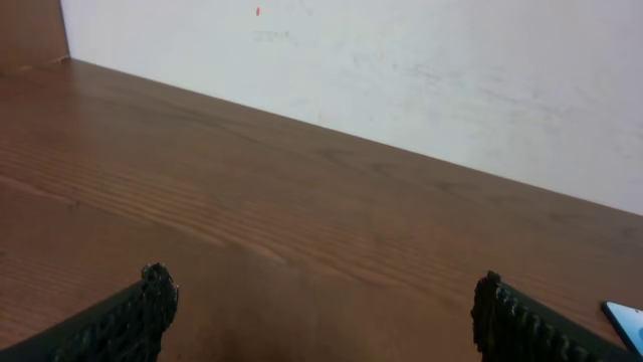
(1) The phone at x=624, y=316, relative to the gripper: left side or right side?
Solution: right
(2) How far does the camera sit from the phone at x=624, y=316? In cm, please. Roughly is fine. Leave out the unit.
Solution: 36
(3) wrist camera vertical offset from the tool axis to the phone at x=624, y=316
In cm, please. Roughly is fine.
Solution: down: 22
